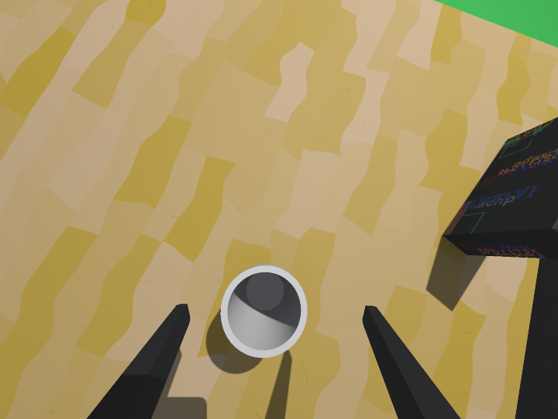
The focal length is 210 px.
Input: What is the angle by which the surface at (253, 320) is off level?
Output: Roughly 83°.
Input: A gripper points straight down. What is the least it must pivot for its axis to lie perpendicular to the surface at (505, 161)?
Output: Roughly 90°.
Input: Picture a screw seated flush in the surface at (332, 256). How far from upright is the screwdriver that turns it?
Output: Roughly 0°.
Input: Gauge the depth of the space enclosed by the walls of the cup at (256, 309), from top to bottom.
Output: Roughly 6 cm.
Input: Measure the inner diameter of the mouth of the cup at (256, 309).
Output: Roughly 4 cm.
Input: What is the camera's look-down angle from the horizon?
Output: Roughly 80°.
